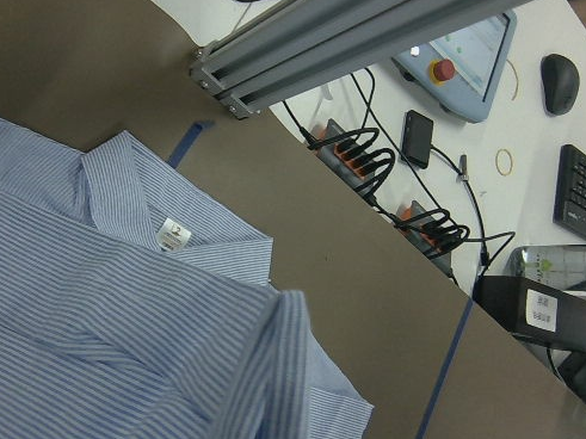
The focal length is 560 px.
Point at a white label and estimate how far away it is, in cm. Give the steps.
Pixel: (540, 305)
Opposite edges: (539, 327), (542, 294)
Size in pixels = sqrt((542 - 539)**2 + (327 - 294)**2) = 33 px
Actual size ~ 4.9 cm
Distance from the camera = focal length * actual size / size in pixels = 560 * 4.9 / 33 = 83.2 cm
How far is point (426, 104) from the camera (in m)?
0.80
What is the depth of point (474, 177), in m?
0.85
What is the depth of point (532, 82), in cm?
96.3
